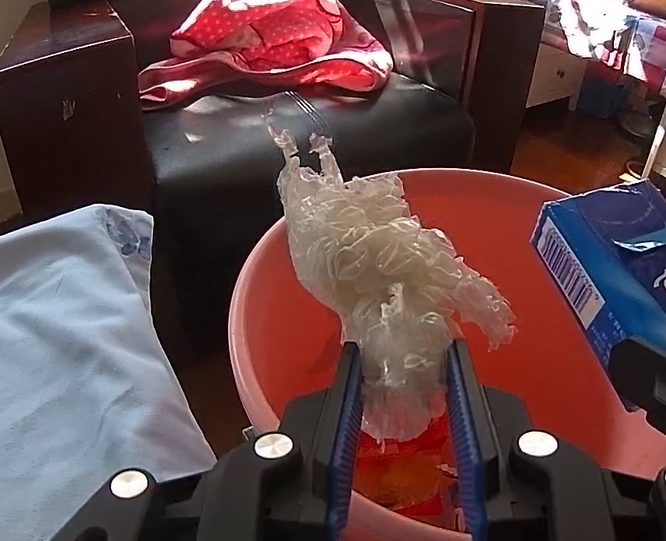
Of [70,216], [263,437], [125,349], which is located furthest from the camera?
[70,216]

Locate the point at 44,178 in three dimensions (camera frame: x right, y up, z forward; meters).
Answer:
(-0.351, 0.101, 0.495)

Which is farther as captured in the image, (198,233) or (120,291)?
(198,233)

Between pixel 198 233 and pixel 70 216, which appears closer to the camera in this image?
pixel 70 216

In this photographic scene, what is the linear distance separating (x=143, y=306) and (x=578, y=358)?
0.858 feet

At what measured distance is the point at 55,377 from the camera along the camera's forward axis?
0.684 feet

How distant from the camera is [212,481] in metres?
0.076

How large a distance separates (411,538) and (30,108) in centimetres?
54.7

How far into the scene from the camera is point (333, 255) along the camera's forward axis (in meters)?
0.132

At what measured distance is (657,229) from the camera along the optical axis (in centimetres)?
13.6

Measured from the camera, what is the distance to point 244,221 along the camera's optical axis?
2.214 feet

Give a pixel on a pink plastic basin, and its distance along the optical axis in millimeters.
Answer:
(566, 393), 280 millimeters

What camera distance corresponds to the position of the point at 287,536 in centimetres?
7.2

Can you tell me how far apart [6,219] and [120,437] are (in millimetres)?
1290

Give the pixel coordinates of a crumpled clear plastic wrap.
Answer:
[380,252]

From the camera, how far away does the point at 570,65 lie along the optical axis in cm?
157.1

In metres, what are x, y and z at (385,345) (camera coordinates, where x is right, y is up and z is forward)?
(0.013, -0.018, 0.116)

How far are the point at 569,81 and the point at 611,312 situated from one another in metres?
1.892

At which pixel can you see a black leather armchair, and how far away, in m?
(286, 35), 0.821 m

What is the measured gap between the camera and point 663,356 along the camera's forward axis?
103mm
